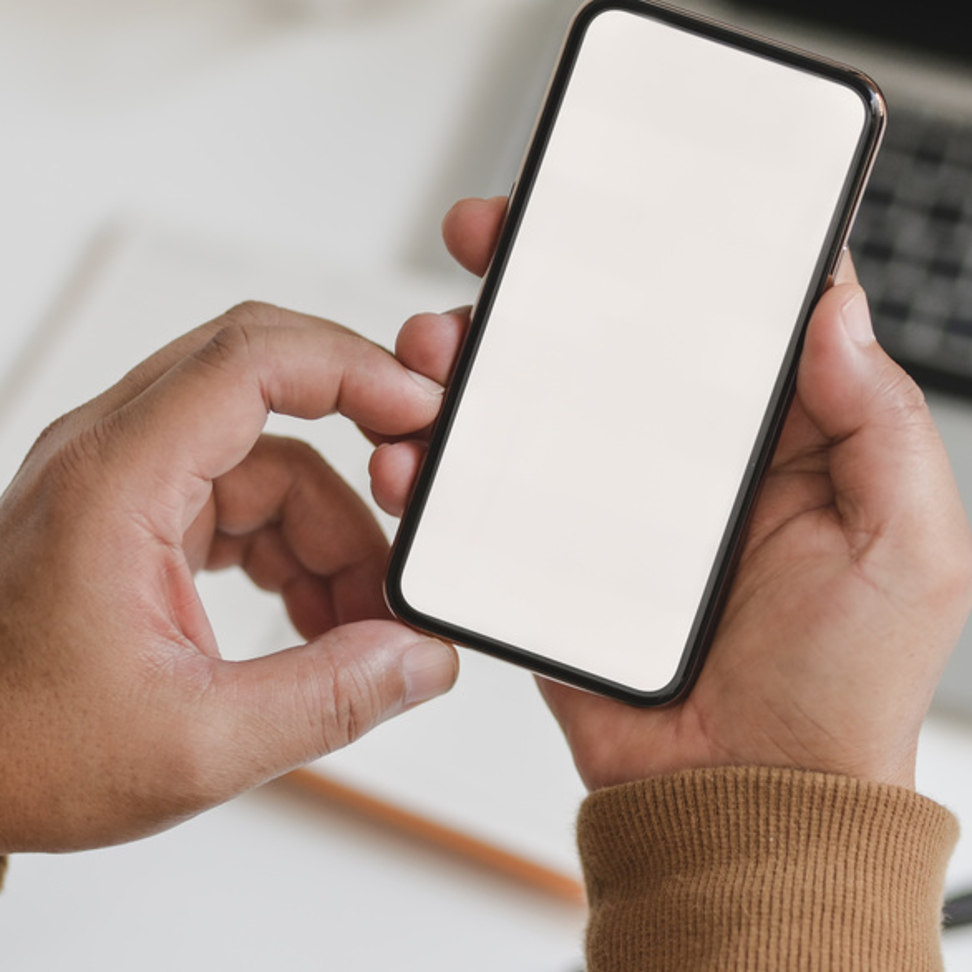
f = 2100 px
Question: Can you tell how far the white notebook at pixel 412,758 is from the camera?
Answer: about 547 millimeters

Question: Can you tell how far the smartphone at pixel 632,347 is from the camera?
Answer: about 433 millimeters

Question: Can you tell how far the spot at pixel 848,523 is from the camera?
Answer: about 449 millimeters

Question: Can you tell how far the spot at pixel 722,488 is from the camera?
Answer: about 436 millimeters

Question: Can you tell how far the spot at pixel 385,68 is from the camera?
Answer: about 679 millimeters

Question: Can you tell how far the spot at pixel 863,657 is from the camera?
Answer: about 440 millimeters

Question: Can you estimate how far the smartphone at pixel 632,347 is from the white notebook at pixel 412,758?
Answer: about 164 millimeters

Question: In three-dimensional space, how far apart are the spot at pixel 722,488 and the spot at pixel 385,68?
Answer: about 290 millimeters

